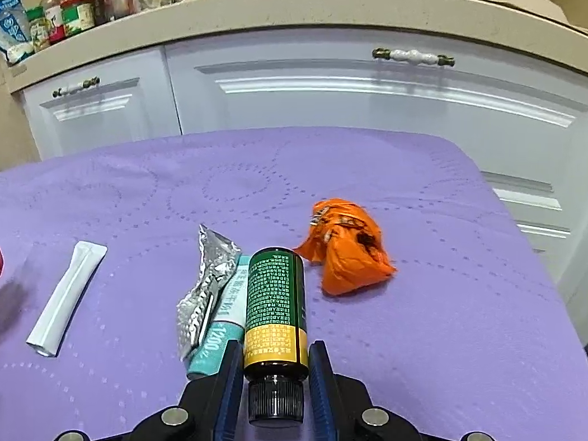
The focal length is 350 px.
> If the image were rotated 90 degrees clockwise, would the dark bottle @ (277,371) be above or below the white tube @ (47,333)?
Below
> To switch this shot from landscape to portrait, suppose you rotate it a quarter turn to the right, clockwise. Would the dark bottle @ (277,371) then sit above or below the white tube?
Below
